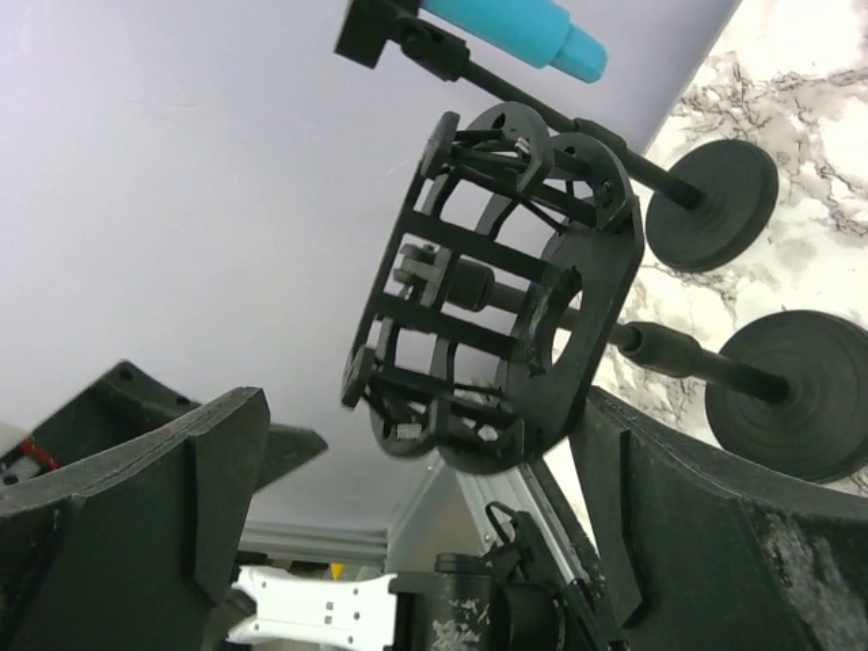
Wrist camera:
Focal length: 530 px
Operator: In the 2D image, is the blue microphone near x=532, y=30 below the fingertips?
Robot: No.
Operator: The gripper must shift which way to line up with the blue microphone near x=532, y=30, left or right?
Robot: Should be right.
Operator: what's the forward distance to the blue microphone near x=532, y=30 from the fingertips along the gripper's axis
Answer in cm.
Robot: Estimated 21.5 centimetres.
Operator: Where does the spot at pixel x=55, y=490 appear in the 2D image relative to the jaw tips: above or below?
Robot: The spot at pixel x=55, y=490 appears below the jaw tips in the 2D image.
